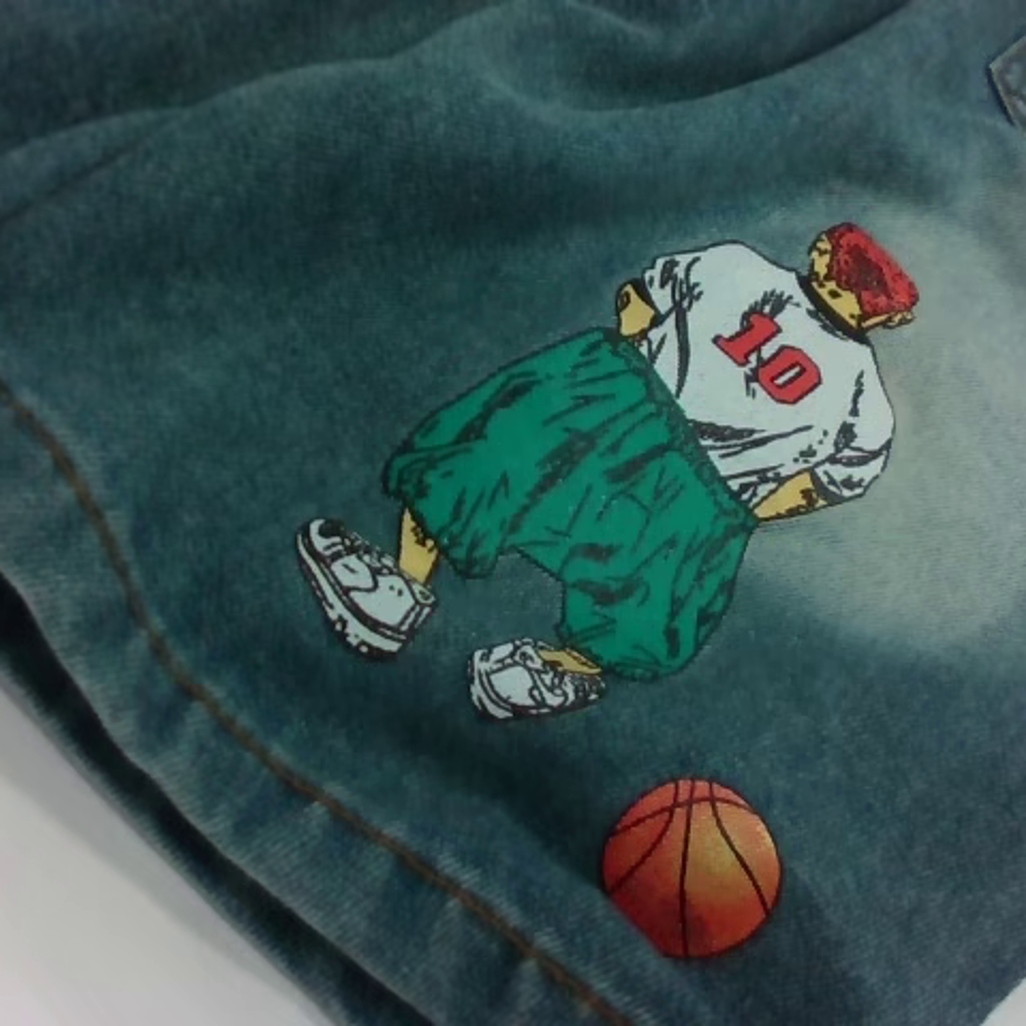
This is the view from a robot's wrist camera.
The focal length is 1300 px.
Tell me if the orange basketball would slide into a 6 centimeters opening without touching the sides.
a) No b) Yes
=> b
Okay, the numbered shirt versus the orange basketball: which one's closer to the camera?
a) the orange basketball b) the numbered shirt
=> a
